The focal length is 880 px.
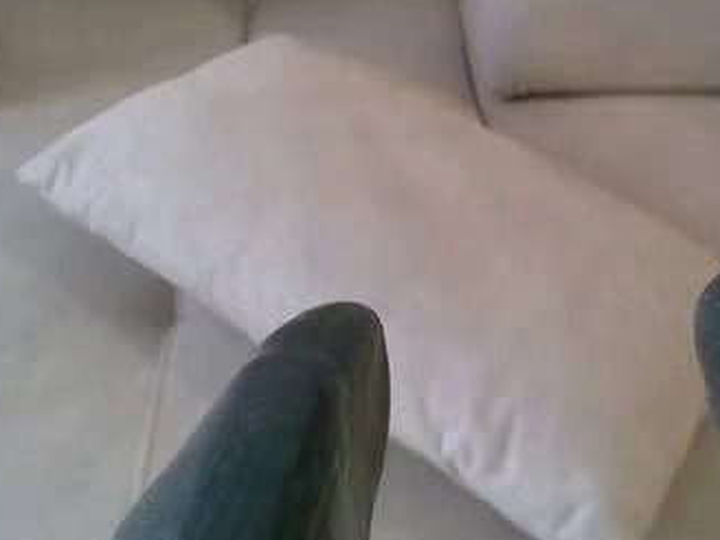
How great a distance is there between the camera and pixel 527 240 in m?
0.595

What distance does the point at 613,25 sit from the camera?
3.125ft

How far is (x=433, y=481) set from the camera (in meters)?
0.589

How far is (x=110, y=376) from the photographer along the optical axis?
671 mm

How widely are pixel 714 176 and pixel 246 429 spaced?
88.0 cm

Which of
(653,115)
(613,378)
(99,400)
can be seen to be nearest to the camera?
(613,378)

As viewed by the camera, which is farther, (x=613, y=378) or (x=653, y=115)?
(x=653, y=115)

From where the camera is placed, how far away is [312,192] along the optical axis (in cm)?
61.9

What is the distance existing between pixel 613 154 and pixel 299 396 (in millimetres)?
877

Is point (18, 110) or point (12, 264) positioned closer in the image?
point (12, 264)

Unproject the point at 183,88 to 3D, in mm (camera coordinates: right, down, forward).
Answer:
(-141, -145, 724)

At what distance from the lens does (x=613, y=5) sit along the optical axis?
0.944m

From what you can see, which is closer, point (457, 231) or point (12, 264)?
point (457, 231)

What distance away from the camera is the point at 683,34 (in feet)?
3.140

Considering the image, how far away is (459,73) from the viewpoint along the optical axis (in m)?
1.080

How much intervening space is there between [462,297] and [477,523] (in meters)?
0.146

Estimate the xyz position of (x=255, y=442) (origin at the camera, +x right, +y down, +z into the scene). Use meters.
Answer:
(-0.008, 0.013, 0.068)

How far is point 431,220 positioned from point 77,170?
27.2cm

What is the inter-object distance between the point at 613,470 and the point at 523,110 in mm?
590

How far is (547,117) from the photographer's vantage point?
977 millimetres

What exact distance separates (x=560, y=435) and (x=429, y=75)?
0.669 metres

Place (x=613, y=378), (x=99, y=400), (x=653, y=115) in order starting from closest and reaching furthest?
(x=613, y=378) → (x=99, y=400) → (x=653, y=115)

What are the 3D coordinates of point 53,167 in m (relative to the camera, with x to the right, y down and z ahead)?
(-0.229, -0.077, 0.693)
